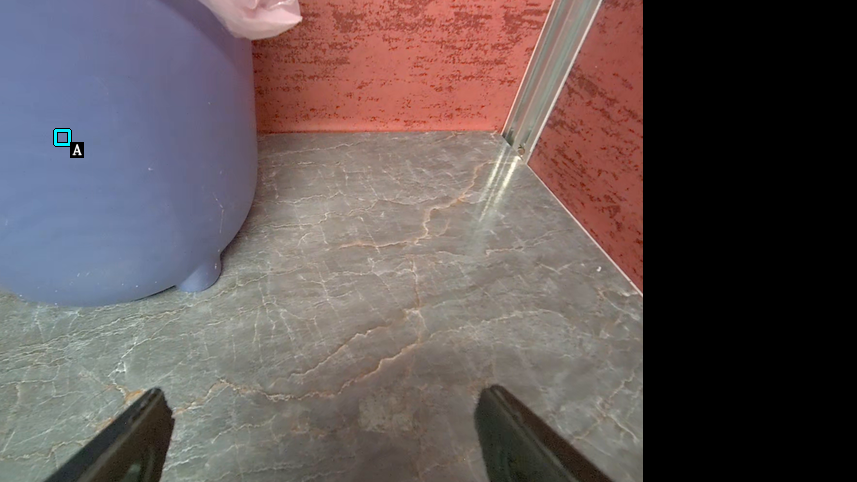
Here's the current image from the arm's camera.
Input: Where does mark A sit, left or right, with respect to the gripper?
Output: Mark A is positioned to the gripper's left.
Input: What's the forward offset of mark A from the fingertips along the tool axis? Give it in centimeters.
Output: Mark A lies ahead of the gripper tips, along the gripper axis, by 6.9 cm.
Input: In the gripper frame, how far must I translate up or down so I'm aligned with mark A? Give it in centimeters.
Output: Relative to where the jaws point in the wrist view, mark A is 5.7 cm up.
